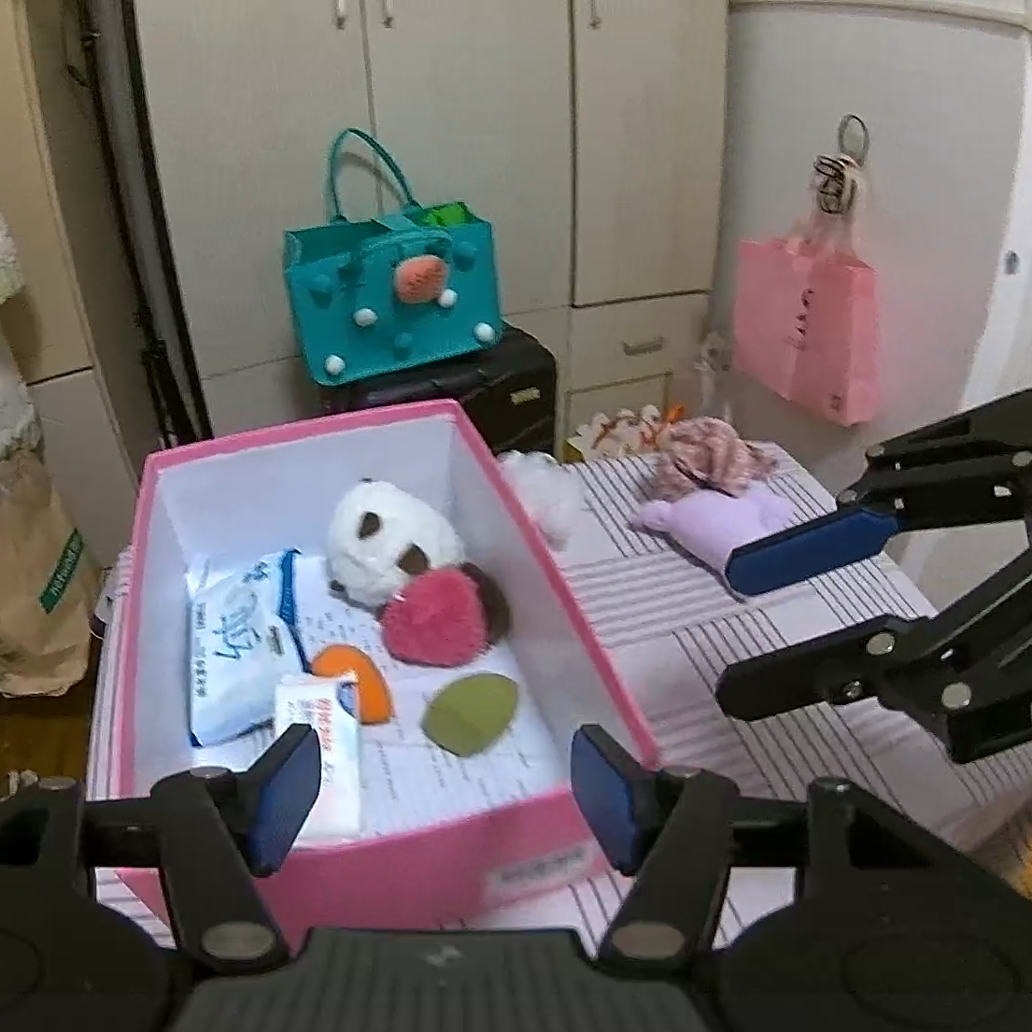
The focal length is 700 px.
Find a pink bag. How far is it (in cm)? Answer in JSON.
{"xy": [807, 297], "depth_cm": 94.7}
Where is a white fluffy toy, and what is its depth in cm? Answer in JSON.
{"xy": [387, 537], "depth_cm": 40.6}
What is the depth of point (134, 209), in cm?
100.8
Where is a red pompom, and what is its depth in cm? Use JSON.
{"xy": [433, 621], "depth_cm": 38.5}
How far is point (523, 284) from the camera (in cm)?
114.5
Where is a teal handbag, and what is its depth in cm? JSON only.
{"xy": [392, 292], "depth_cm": 88.7}
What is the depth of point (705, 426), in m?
0.47
